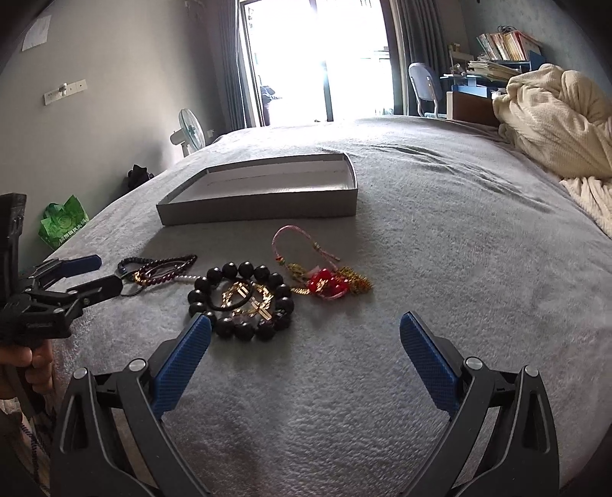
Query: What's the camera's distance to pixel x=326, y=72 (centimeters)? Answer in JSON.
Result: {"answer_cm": 211.8}
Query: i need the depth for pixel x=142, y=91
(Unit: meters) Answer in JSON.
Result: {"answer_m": 1.232}
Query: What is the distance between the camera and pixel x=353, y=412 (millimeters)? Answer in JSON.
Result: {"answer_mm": 104}
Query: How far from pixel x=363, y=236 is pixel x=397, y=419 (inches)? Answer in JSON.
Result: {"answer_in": 7.3}
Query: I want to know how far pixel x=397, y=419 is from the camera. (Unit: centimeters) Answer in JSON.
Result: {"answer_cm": 9.5}
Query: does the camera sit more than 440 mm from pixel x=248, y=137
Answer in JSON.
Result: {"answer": true}
